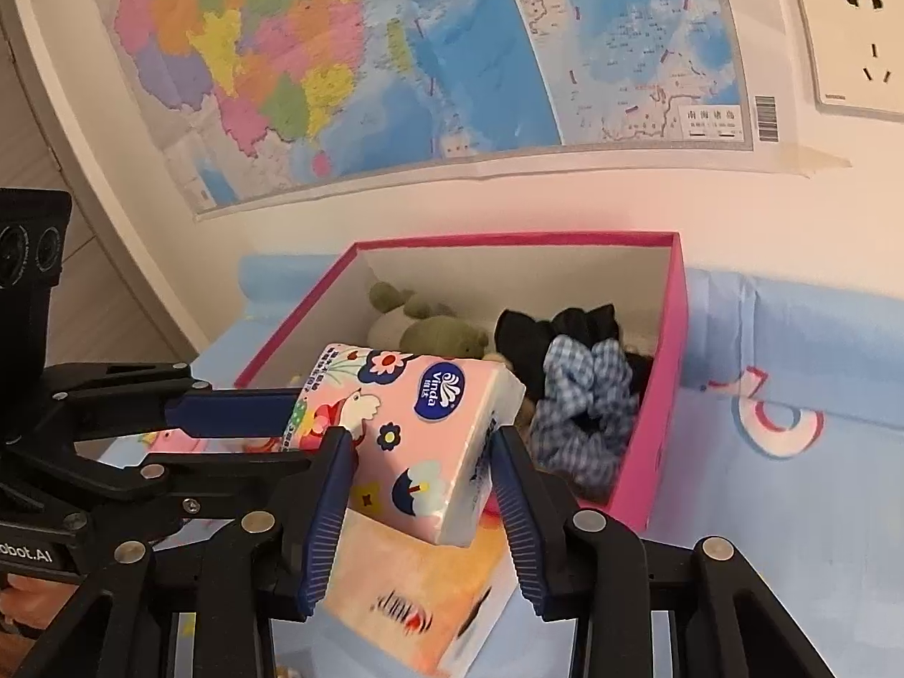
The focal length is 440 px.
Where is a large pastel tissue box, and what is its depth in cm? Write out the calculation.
Location: (420, 417)
Opposite edges: (368, 516), (424, 356)
Span in pixels = √((424 − 368)² + (516 − 356)²) = 170 px
Physical span ≈ 5.0 cm
Distance from the camera = focal length × physical span / span in pixels = 440 × 5.0 / 170 = 12.9 cm
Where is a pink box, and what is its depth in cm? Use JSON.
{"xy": [535, 275], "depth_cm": 31.7}
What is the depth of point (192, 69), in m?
0.474
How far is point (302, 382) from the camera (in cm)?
36.3
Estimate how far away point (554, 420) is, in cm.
20.0
